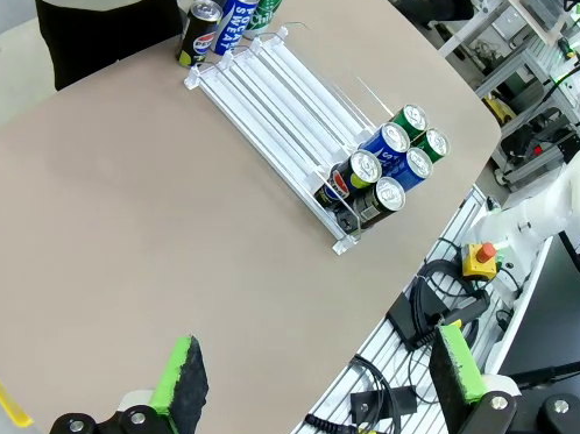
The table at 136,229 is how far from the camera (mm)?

540 mm

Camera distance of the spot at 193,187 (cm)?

59.8 cm

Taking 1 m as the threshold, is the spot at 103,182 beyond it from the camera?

nope

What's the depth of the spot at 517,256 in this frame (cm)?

95.4 cm

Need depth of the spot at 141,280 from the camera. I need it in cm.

51.8 cm

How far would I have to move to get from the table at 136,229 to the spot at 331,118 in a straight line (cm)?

40.7 cm

